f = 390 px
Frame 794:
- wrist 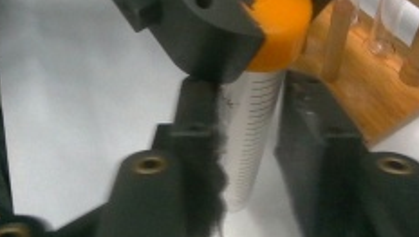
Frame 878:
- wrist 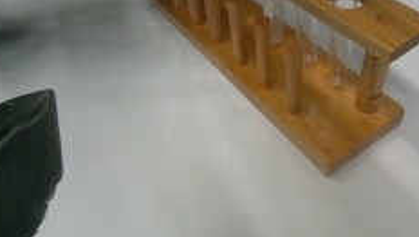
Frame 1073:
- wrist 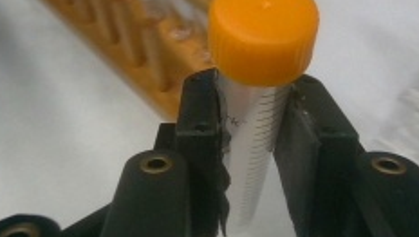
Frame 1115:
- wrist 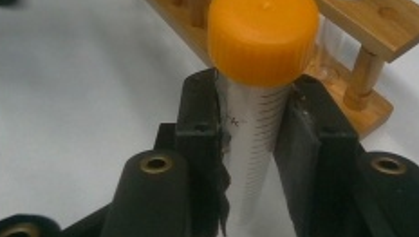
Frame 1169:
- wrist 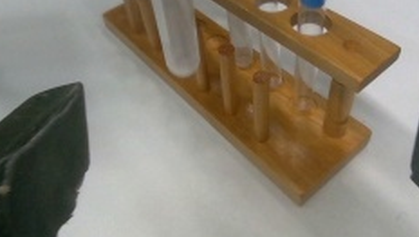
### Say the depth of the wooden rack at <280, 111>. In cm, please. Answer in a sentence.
I'd say 26.7 cm.

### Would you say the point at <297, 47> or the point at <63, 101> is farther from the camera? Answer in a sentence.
The point at <297, 47> is the more distant one.

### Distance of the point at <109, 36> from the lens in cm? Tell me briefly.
Around 35.6 cm.

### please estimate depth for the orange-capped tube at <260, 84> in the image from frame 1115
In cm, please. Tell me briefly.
About 6.4 cm from the camera.

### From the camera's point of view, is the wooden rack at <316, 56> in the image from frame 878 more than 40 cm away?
no

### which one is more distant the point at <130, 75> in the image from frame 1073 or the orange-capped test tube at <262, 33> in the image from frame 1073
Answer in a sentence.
That's the point at <130, 75> in the image from frame 1073.

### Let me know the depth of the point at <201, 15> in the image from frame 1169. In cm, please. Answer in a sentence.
It's about 34.2 cm away.

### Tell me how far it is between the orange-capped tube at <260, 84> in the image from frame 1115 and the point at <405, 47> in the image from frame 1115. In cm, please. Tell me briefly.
Around 14.1 cm, point to point.

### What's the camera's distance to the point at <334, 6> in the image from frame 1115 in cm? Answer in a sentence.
That's 19.0 cm.

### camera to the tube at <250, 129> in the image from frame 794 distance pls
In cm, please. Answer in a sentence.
That's 10.1 cm.

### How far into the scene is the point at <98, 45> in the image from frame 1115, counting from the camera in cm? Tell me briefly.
30.0 cm.

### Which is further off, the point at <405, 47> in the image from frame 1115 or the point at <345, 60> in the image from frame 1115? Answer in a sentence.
My answer is the point at <345, 60> in the image from frame 1115.

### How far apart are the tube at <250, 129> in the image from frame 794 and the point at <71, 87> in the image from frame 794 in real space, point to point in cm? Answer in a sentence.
It comes to 20.3 cm.

